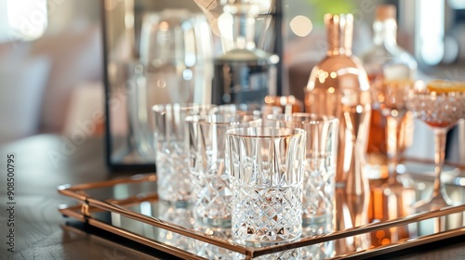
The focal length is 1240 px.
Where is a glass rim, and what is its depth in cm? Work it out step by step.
Pixel: (279, 136)
Edge pixels: (226, 132), (306, 132)
Span in the image = 306 - 226 = 80 px
Real span ≈ 8.3 cm
Distance from the camera = focal length · real span / span in the image = 1240 · 8.3 / 80 = 128.7 cm
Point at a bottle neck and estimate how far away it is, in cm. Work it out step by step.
Pixel: (339, 35)
Edge pixels: (338, 55), (341, 16)
Span in the image = √((341 - 338)² + (55 - 16)²) = 39 px
Real span ≈ 4.8 cm
Distance from the camera = focal length · real span / span in the image = 1240 · 4.8 / 39 = 152.6 cm
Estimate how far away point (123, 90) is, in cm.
172.1
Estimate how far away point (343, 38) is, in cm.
150.6
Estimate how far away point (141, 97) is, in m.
1.72
